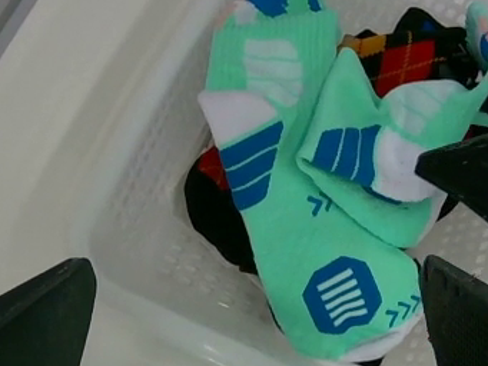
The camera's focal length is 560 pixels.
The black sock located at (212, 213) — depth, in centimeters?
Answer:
~36.2 cm.
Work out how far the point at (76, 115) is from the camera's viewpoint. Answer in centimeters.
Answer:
~43.7 cm.
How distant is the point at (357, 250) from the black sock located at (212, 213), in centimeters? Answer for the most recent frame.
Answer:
~9.5 cm.
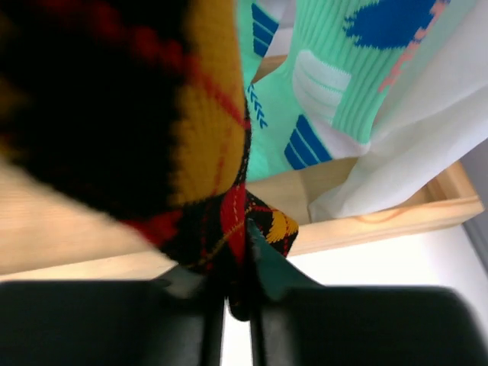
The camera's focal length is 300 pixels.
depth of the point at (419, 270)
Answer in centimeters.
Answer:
~30.4 cm.
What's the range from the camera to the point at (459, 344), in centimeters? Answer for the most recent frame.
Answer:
~3.1 cm.
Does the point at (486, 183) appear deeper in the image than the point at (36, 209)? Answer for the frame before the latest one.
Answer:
No.
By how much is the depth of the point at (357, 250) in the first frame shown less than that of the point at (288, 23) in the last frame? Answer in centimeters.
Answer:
14.0 cm.
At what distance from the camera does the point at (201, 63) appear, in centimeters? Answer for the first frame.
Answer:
~37.4 cm.
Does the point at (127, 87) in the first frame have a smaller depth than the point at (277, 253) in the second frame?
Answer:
No.
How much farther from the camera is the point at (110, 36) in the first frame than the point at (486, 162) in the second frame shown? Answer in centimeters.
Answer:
14.8 cm.
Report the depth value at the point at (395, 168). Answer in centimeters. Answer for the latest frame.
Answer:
~20.3 cm.
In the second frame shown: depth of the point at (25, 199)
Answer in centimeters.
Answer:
~33.9 cm.
